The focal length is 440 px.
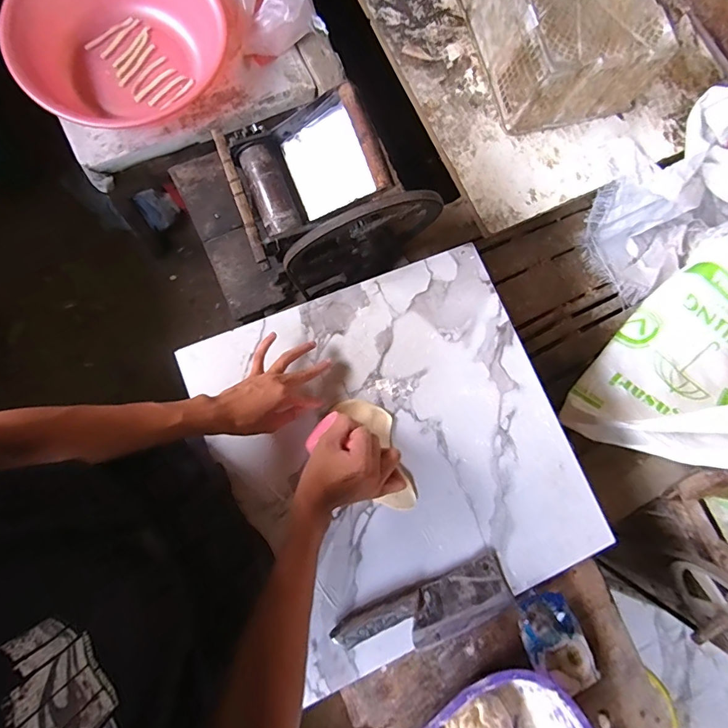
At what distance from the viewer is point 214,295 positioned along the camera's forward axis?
144.2 cm

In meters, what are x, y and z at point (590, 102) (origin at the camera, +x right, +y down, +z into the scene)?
(0.519, -0.604, 1.004)

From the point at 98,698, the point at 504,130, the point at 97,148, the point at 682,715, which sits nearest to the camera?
the point at 98,698

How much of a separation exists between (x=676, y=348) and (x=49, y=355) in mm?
1705

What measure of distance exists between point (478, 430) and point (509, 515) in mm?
126

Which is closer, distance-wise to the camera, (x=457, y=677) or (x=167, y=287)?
(x=457, y=677)

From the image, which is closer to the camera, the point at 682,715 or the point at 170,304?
the point at 170,304

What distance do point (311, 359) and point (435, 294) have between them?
8.77 inches

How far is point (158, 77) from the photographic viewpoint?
0.894m

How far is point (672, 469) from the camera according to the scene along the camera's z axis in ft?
3.162

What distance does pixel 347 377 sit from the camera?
2.166ft

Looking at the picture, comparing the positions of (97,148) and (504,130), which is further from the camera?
(504,130)

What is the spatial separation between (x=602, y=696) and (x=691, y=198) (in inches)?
42.23

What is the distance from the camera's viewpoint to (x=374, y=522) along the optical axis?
25.48 inches

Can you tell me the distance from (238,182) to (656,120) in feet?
3.419

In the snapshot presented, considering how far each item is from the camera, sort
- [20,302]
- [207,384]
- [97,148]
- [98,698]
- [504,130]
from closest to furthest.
[98,698] → [207,384] → [97,148] → [504,130] → [20,302]

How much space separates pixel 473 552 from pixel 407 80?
0.972 m

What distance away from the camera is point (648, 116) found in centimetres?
107.6

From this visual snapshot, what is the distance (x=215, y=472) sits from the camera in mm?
591

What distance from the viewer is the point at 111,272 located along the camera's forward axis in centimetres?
137.7

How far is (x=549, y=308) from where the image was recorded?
1.171 metres

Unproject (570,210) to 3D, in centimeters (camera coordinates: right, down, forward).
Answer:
(55.1, -41.7, 120.1)

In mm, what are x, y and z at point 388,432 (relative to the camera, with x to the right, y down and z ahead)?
(33, 96, 653)
